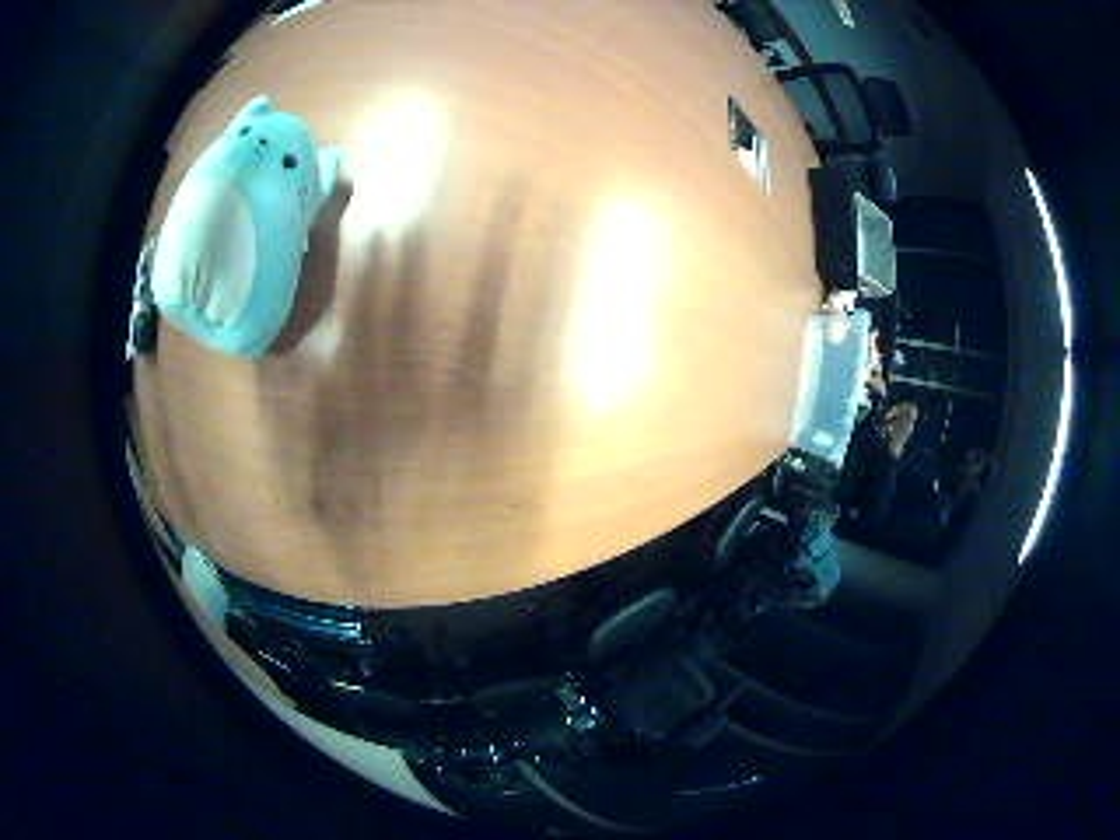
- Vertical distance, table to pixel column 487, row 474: 0.0 centimetres
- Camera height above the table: 18.8 centimetres
